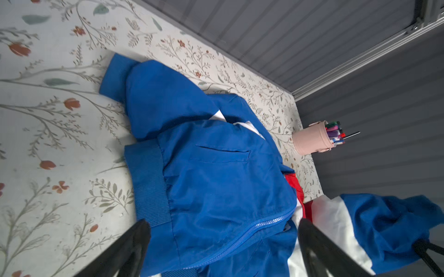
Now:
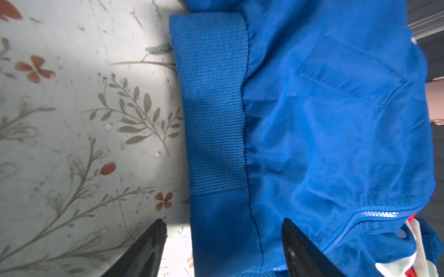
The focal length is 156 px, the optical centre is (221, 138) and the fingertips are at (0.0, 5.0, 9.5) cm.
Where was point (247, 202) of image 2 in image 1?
[171, 229]
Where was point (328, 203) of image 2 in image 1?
[226, 222]
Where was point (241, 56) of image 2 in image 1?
[159, 159]
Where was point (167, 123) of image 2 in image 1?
[126, 196]
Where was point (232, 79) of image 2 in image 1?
[157, 168]
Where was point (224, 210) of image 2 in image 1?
[158, 236]
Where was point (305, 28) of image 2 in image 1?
[186, 143]
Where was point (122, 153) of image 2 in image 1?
[101, 218]
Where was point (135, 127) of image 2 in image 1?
[108, 203]
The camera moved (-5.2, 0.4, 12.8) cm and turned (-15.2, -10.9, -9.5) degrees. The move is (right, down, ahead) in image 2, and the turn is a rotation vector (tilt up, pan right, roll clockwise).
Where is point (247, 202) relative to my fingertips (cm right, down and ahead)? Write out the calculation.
In image 1: (171, 229)
Lens distortion: small
Without the rotation = (171, 229) rotated by (15.2, 10.9, 9.5) degrees = (196, 172)
Parallax in x = 196 - 247 = -51 px
Pixels from centre = 196 - 221 = -25 px
Depth = (focal length * move right - pixels from centre * move ahead) / parallax = (156 * (-5.2) - (-25) * 12.8) / (-51) = (-811.2 - (-320)) / (-51) = -491.2 / (-51) = 9.6 cm
Right of the camera ≈ 1.6 cm
Down from the camera ≈ 3.7 cm
From the fingertips = (right, down, depth) - fingertips = (1.6, 3.7, 9.6) - (0.0, 5.0, 9.5) = (1.6, -1.3, 0.1) cm
If I closed now, would that point be between the fingertips? maybe
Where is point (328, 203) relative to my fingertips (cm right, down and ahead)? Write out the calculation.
In image 1: (226, 222)
Lens distortion: small
Without the rotation = (226, 222) rotated by (15.2, 10.9, 9.5) degrees = (245, 177)
Parallax in x = 245 - 328 = -83 px
Pixels from centre = 245 - 221 = 24 px
Depth = (focal length * move right - pixels from centre * move ahead) / parallax = (156 * (-5.2) - 24 * 12.8) / (-83) = (-811.2 - 307.2) / (-83) = -1118.4 / (-83) = 13.5 cm
Right of the camera ≈ 9.2 cm
Down from the camera ≈ 5.3 cm
From the fingertips = (right, down, depth) - fingertips = (9.2, 5.3, 13.5) - (0.0, 5.0, 9.5) = (9.2, 0.3, 4.0) cm
If I closed now, would that point be between the fingertips? no
